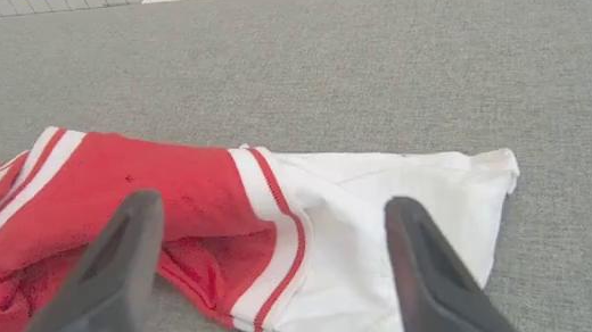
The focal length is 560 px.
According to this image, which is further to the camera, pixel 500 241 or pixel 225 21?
pixel 225 21

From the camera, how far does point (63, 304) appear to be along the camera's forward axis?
0.246 feet

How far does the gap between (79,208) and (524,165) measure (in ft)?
0.62

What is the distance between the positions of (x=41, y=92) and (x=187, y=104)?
0.419 feet

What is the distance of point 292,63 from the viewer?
0.35 meters

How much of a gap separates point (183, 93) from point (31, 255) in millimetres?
160

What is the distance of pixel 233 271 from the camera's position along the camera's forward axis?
0.775 ft

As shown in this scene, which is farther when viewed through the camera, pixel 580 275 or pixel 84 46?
pixel 84 46

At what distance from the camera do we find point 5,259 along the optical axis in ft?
0.69

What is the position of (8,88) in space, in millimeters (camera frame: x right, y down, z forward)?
(-217, -59, 408)

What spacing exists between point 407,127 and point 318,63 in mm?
83

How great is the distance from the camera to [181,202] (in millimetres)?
218

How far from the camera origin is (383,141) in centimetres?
28.2

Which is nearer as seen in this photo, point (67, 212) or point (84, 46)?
point (67, 212)

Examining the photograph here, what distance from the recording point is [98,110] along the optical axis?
0.35 meters

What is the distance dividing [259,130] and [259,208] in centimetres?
9.5

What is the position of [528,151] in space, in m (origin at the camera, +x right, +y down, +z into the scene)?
(0.104, -0.007, 0.260)

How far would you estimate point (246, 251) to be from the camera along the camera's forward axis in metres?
0.24

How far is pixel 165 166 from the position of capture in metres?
0.23

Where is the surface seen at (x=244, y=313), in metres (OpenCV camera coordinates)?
(-0.021, 0.059, 0.226)

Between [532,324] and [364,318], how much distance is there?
58mm
